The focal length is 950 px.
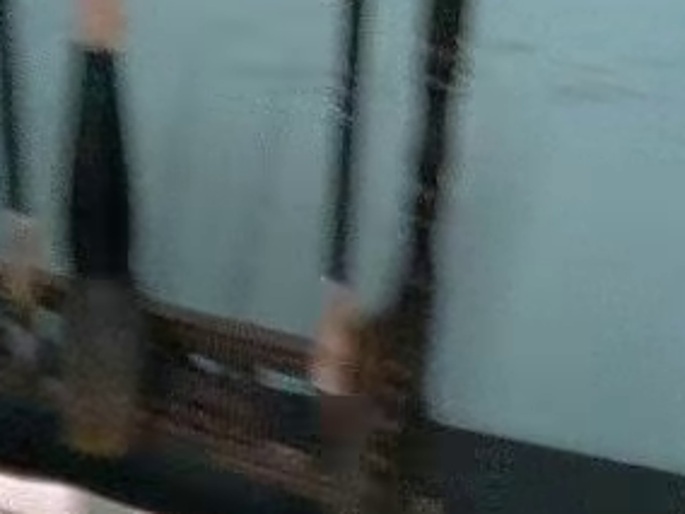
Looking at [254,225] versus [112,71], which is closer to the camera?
[112,71]

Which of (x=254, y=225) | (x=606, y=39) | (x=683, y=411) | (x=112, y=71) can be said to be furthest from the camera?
(x=254, y=225)

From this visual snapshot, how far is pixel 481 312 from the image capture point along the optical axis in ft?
1.40

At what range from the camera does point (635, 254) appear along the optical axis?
0.40 m

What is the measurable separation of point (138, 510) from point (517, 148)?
214mm

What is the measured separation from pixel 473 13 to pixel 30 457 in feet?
0.87

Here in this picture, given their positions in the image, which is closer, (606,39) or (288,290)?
(606,39)

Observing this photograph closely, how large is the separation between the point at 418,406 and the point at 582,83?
0.16 metres

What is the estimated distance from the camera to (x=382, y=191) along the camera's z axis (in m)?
0.42

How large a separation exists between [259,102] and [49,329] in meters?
0.14

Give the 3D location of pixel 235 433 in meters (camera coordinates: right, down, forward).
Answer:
(-0.038, 0.062, 0.332)

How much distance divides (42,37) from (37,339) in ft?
0.57

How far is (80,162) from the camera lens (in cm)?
28.8

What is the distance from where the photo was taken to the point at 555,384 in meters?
0.43

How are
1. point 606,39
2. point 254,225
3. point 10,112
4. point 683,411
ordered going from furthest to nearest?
point 254,225
point 683,411
point 606,39
point 10,112

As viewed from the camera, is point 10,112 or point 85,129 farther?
point 10,112

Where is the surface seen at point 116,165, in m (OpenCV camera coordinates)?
(-0.070, -0.028, 0.292)

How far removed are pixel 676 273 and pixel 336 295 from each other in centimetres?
17.9

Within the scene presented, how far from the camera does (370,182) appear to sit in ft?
1.38

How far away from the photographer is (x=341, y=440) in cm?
30.7

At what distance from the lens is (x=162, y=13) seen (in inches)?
16.58

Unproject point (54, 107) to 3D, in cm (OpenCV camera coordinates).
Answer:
(-14.0, -7.3, 45.5)

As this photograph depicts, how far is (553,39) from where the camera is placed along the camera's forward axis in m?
0.38
